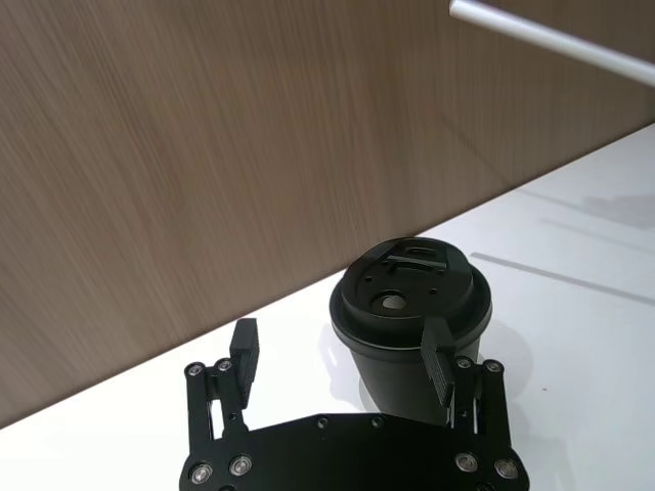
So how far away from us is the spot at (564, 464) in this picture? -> It's roughly 226 mm from the lens.
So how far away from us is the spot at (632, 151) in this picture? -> It's roughly 611 mm from the lens.
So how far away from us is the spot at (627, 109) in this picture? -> It's roughly 622 mm from the lens.
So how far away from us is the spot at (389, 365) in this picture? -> It's roughly 188 mm from the lens.
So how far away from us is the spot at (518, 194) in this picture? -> It's roughly 545 mm from the lens.
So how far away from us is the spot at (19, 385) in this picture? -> It's roughly 318 mm from the lens.
